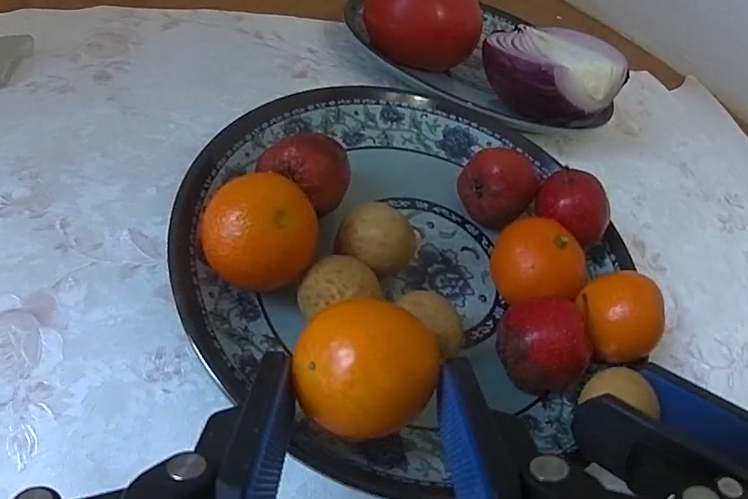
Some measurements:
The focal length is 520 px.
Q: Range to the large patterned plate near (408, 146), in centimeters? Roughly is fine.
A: approximately 22cm
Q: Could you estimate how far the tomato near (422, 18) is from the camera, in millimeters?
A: approximately 247mm
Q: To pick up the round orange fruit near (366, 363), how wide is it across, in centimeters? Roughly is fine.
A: approximately 3cm
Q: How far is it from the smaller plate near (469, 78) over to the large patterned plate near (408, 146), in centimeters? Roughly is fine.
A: approximately 9cm
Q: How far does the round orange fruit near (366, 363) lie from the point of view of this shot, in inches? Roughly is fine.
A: approximately 4in
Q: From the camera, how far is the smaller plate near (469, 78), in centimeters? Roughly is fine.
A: approximately 29cm
